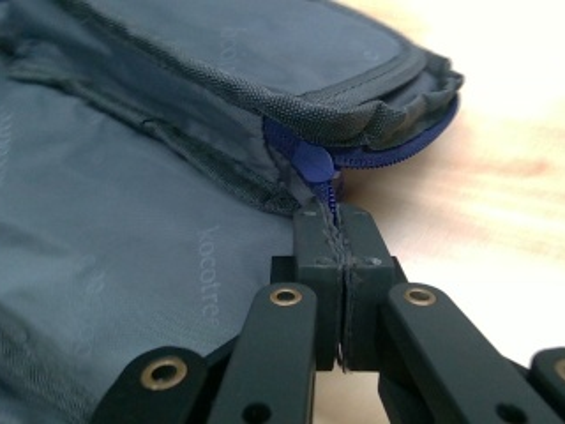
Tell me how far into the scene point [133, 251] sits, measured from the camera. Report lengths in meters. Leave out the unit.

0.145

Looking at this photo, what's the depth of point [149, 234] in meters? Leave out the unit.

0.149

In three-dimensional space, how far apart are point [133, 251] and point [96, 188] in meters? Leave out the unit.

0.041

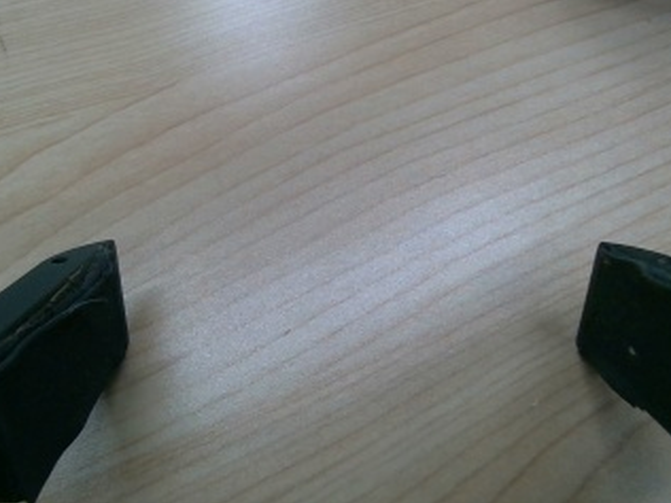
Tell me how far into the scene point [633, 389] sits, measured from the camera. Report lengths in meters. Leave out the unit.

0.075

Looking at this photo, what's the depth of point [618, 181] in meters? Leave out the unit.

0.117

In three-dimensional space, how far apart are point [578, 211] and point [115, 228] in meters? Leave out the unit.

0.109

